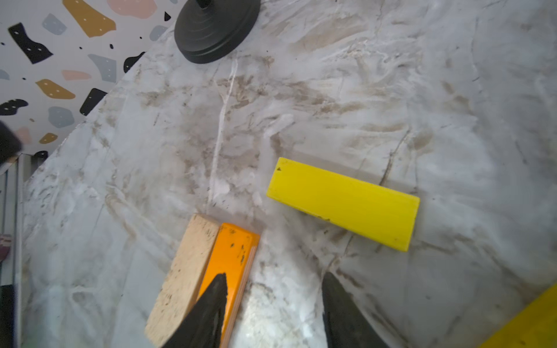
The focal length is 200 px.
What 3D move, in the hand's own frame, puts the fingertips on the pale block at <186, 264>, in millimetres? In the gripper's own frame, the offset from the fingertips to the pale block at <186, 264> is 68 millimeters to the left, 38 millimeters down and 41 millimeters forward.
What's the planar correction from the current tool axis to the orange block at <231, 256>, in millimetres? It's 31 millimeters to the left and 23 millimeters down in the gripper's frame.
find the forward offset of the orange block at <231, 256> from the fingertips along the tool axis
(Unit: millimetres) Close to 36 millimeters.
